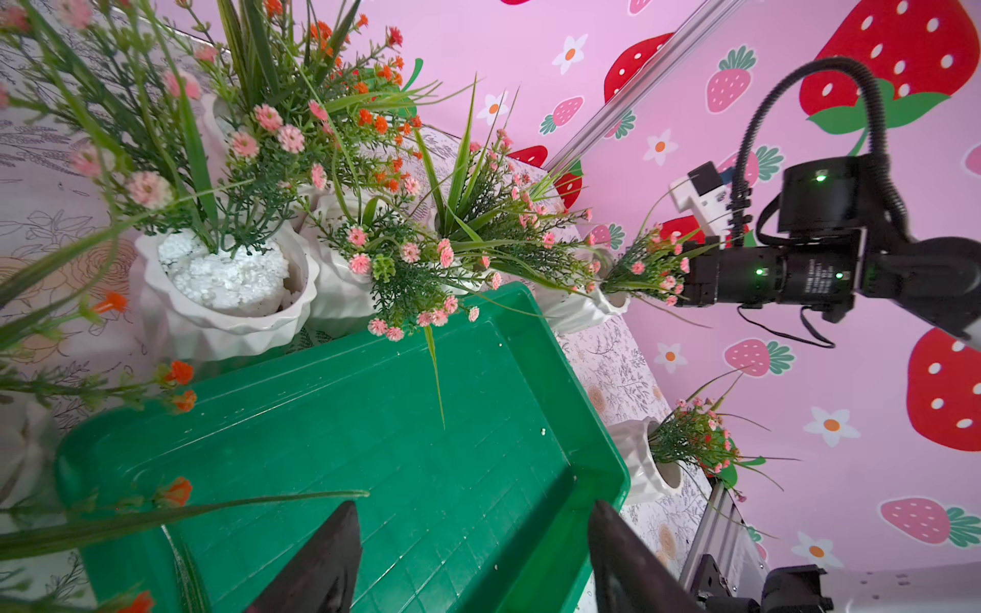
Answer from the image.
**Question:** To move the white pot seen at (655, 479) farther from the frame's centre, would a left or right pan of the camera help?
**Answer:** left

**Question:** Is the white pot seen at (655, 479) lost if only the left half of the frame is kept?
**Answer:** yes

